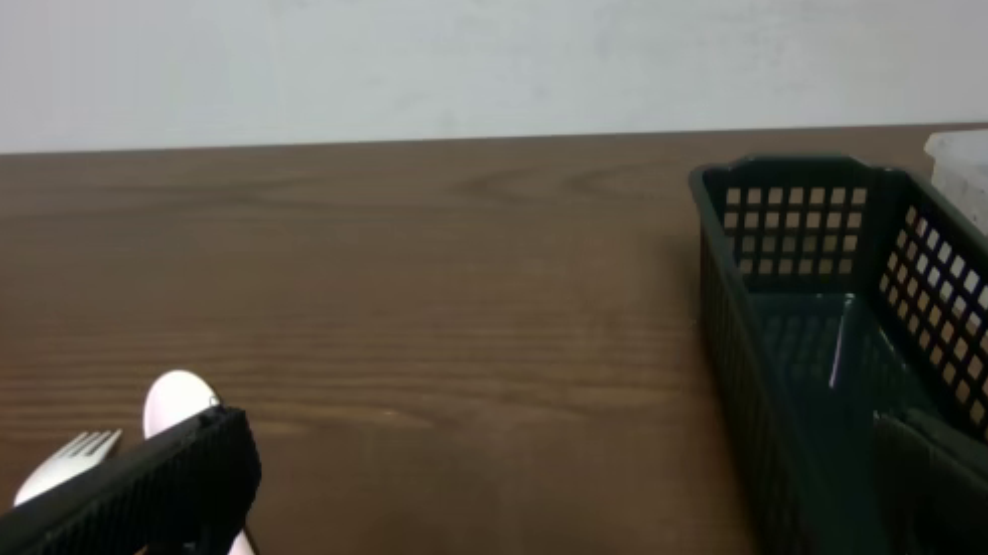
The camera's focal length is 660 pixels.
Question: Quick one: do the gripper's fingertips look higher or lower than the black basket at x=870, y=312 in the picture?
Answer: lower

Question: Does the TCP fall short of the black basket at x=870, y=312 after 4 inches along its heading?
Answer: yes

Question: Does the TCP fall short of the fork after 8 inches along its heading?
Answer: no

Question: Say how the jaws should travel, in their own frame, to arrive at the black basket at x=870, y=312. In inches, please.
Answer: 7.3 right, 5.9 down and 9.8 forward

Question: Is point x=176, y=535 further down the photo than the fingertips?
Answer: yes

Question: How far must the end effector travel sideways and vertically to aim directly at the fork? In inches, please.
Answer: 8.8 left and 6.3 down

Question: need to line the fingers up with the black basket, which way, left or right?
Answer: right

